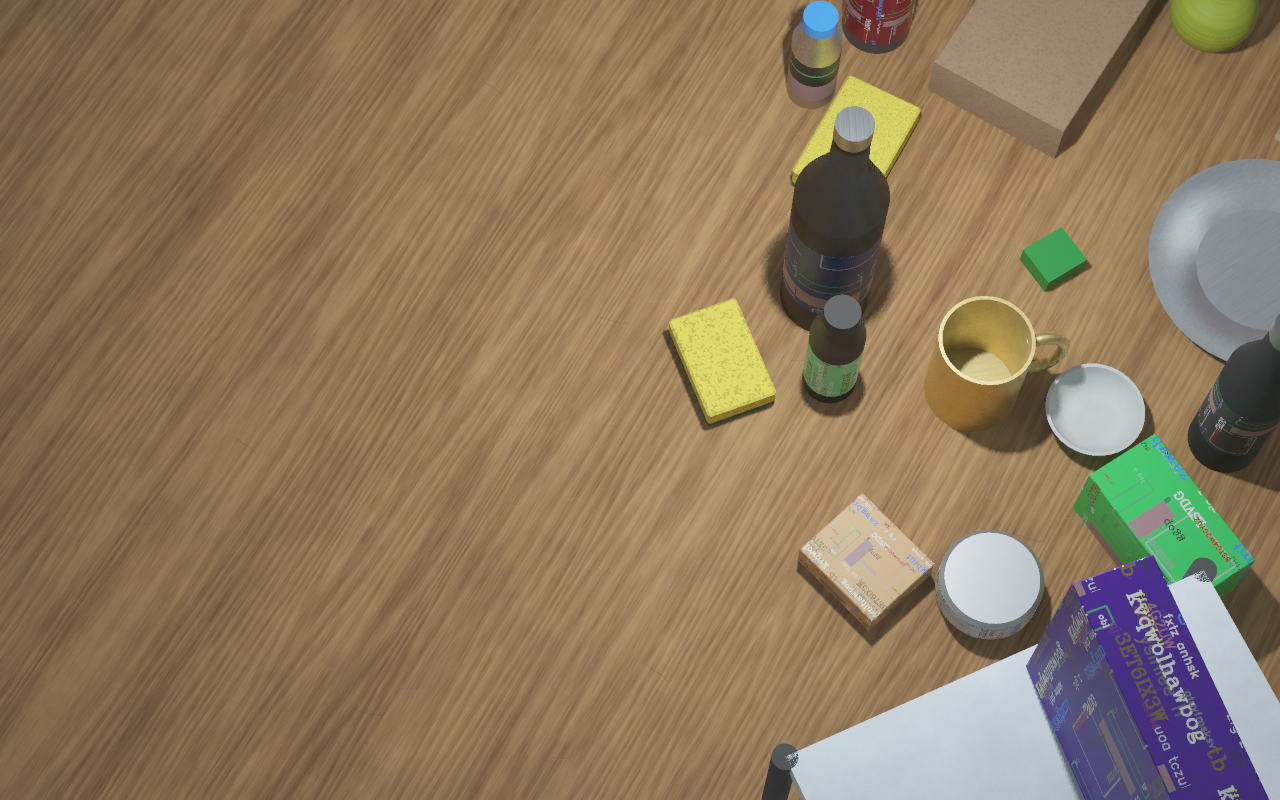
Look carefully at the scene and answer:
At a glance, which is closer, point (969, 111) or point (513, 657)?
point (513, 657)

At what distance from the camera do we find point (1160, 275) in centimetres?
204.5

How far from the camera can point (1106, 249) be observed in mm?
2070

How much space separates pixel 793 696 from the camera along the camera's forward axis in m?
1.917

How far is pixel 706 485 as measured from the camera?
1986 millimetres

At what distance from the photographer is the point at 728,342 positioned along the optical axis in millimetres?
2008

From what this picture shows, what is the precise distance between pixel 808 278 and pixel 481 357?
291 millimetres

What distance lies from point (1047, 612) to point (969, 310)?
0.835ft

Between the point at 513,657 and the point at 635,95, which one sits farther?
the point at 635,95

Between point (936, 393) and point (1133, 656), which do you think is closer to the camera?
point (1133, 656)

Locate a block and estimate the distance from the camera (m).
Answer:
(1053, 259), 2.045 m

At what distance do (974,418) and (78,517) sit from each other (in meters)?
0.746

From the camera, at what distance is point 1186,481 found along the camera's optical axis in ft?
6.257

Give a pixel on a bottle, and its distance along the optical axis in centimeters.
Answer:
(834, 350), 192.0 centimeters

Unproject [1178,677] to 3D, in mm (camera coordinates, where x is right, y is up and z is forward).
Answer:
(329, -169, 1456)

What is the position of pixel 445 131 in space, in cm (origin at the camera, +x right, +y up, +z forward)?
(-17.2, 23.8, 211.1)

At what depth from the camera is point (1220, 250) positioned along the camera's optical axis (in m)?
2.066

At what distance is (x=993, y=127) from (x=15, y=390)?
878 mm

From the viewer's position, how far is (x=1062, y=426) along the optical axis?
6.564 ft
